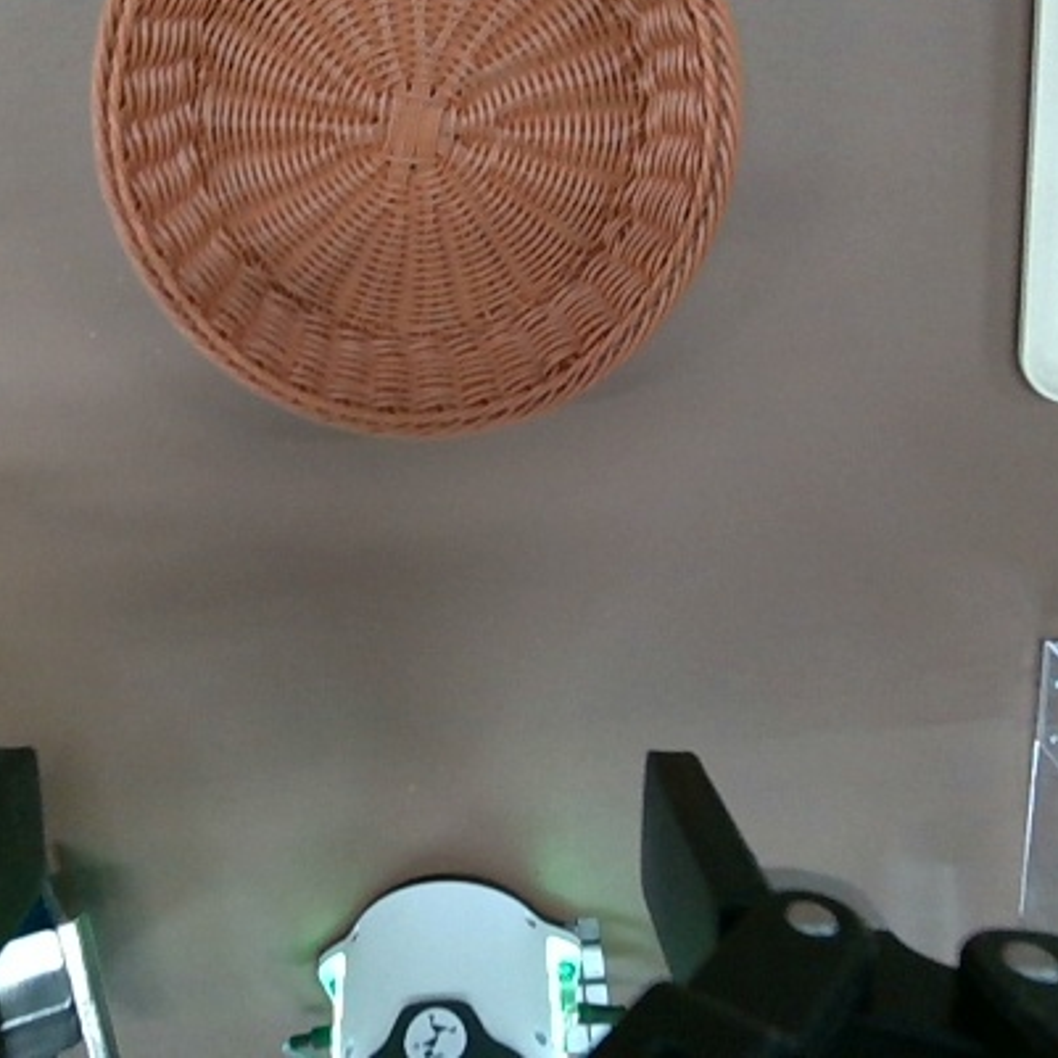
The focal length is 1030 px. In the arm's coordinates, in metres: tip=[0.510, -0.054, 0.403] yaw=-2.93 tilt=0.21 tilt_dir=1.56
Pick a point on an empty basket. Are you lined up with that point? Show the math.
Empty basket: pixel (415, 109)
Going straight down, the gripper lands at: (432, 267)
Offset right in the image ≈ -0.008 m
Offset up in the image ≈ 0.078 m
Image right, in the arm's axes = (cos(yaw), sin(yaw)) = (cos(-2.93), sin(-2.93)) = (-0.978, -0.210)
Image up, in the arm's axes = (-sin(yaw), cos(yaw)) = (0.210, -0.978)
Move = offset right × image right + offset up × image up = -0.008 × (-0.978, -0.210) + 0.078 × (0.210, -0.978) = (0.024, -0.075) m
New position = tip + move = (0.510, -0.054) + (0.024, -0.075) = (0.534, -0.129) m
Distance to move = √(0.024² + (-0.075)²) = 0.079 m
Lined up (within 0.02 m)? 0.079 ≥ 0.02, so no
